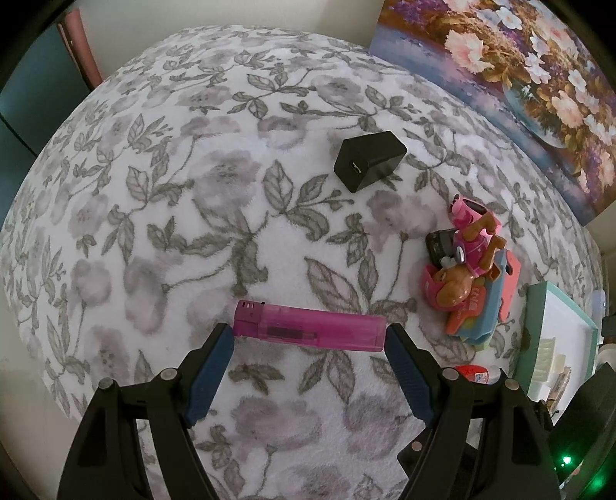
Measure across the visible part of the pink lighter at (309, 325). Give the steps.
Physical size: about 1.9 cm
Opposite edges: (307, 346), (312, 309)
Size in the image = sqrt((312 - 307)^2 + (346 - 309)^2) = 37 px
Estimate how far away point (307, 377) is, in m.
0.151
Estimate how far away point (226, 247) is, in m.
0.170
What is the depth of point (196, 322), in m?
0.154
